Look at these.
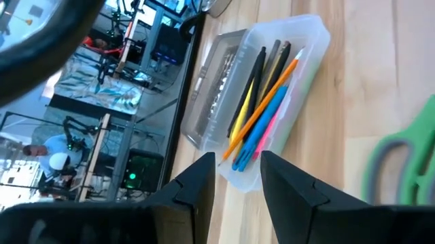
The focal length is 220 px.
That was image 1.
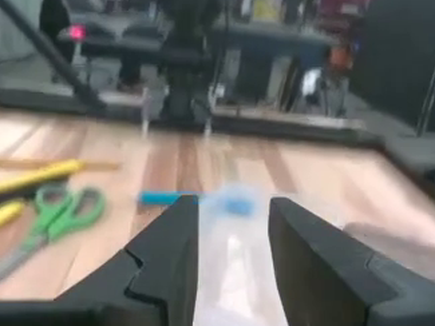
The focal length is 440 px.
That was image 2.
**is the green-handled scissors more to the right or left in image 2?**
Left

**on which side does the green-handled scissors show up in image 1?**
Right

